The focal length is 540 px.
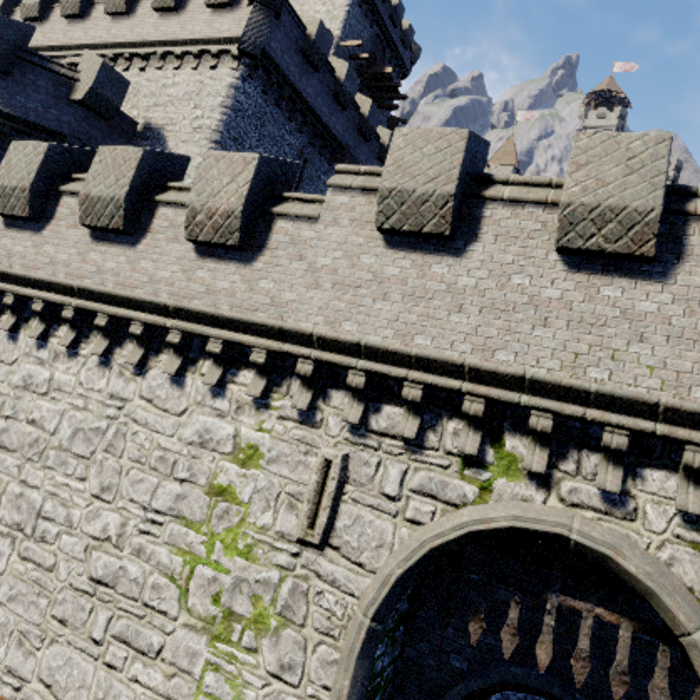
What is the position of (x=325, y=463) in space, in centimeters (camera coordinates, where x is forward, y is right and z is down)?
(914, -34, 179)

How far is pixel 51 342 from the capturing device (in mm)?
12735

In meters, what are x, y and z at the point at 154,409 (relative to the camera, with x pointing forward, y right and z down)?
(11.07, -3.69, 1.06)

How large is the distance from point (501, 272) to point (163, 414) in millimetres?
6978

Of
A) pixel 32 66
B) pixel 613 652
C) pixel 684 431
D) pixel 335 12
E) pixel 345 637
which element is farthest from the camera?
pixel 335 12

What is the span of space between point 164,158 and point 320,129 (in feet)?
51.4

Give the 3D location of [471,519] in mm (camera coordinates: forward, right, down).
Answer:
(7824, 1772, 2382)

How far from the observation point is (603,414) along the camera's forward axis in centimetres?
713

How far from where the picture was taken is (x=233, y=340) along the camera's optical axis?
10.1 m

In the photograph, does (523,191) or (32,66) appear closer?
(523,191)

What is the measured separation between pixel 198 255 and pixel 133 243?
1.80 meters

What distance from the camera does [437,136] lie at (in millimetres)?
8414

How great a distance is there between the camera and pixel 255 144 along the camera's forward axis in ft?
74.1

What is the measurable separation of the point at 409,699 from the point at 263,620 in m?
3.41

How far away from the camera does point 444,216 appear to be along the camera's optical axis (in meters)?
8.23

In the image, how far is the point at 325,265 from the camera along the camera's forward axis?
945 cm

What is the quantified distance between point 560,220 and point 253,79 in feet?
60.5

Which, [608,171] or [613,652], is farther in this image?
[613,652]

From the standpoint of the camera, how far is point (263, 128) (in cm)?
2280

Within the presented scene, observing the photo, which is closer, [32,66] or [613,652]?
[613,652]

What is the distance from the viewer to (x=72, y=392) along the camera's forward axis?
477 inches

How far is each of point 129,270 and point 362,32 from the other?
34.7m

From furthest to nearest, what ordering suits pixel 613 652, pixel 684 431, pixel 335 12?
pixel 335 12
pixel 613 652
pixel 684 431
